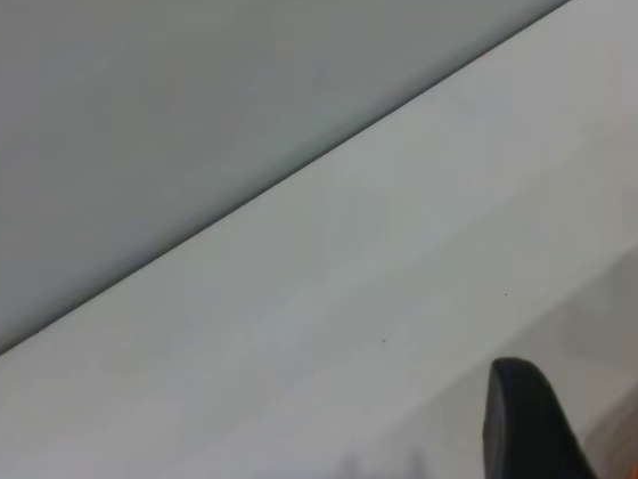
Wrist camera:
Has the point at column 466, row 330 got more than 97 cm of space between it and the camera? no
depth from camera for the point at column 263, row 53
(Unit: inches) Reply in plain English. In camera coordinates, the point at column 263, row 53 has a depth of 15 in.
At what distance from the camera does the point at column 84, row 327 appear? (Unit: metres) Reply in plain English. The point at column 84, row 327 sits 0.42 m from the camera.
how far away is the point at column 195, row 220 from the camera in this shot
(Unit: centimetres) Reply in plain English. The camera sees the point at column 195, row 220 at a depth of 45 cm.
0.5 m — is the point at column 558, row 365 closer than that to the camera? yes
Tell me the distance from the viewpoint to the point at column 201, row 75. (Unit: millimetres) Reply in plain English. From where the picture was taken, the point at column 201, row 75 is about 356 mm away.
